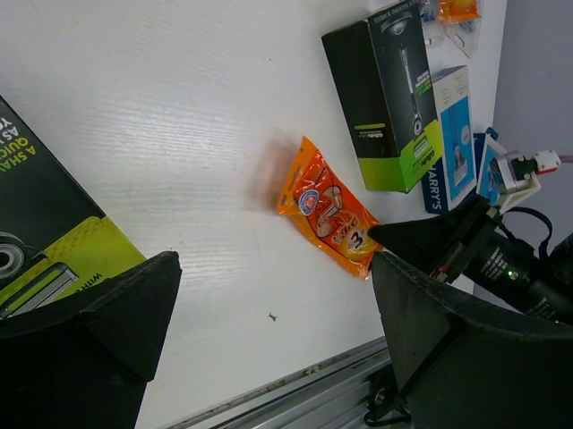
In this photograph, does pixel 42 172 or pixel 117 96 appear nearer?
pixel 42 172

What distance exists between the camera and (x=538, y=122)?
651 mm

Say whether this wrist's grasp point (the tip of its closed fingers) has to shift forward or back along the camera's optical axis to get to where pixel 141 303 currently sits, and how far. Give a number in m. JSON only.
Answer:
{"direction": "back", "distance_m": 0.037}

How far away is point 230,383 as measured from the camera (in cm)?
32.3

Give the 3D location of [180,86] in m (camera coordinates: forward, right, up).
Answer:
(0.258, -0.081, 0.099)

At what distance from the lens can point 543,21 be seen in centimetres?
64.5

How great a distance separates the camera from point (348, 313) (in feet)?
1.417

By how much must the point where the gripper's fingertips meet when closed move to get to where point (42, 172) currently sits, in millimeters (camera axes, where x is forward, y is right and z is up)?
(14, -111, 39)

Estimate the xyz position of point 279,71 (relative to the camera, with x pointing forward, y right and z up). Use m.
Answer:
(0.318, -0.008, 0.136)

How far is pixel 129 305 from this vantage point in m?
0.103

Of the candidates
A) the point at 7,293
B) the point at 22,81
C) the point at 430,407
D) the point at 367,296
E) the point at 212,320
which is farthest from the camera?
the point at 367,296

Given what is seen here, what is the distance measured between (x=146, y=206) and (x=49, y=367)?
0.195m

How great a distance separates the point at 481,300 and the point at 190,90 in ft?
0.803

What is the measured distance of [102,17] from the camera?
21.9cm

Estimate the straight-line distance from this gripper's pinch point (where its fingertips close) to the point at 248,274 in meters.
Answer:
0.179

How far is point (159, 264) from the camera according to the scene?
128 millimetres

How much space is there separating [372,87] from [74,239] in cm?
28.8

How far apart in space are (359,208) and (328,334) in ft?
0.500

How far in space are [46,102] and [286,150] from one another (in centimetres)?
19.1

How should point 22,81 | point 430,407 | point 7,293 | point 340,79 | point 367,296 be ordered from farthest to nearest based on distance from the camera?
point 367,296, point 340,79, point 22,81, point 7,293, point 430,407

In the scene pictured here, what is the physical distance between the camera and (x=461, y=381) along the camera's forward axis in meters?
0.074

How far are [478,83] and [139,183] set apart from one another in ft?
1.975

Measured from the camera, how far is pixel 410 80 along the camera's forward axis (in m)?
0.362

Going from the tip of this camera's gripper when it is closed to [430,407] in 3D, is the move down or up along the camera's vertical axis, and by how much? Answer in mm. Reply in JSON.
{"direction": "down", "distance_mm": 33}

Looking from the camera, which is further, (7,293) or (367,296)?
(367,296)

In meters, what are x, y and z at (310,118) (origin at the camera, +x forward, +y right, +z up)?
(0.350, 0.021, 0.101)

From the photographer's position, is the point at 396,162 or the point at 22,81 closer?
the point at 22,81
